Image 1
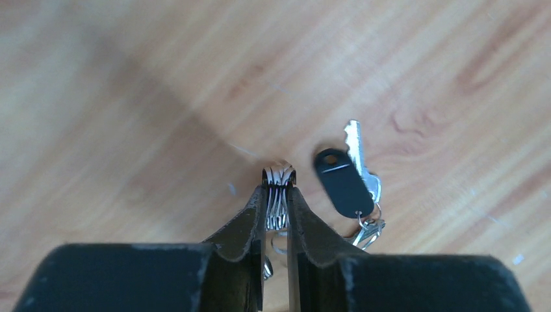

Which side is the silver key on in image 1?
right
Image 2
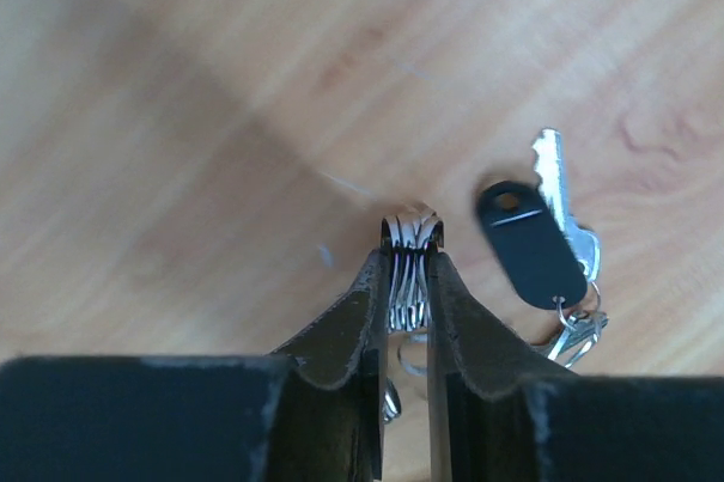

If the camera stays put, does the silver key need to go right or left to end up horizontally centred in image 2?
left
